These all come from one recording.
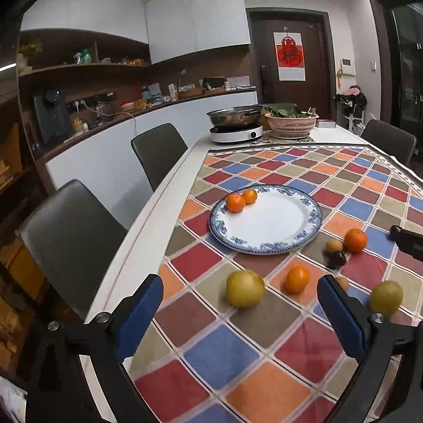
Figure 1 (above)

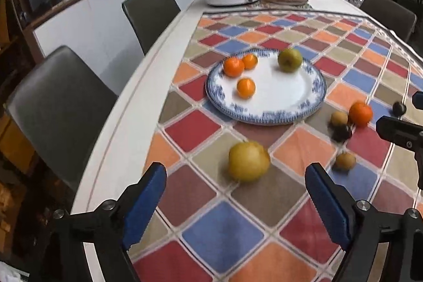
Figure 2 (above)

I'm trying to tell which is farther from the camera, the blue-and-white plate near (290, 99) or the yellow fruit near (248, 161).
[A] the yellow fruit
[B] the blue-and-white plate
[B]
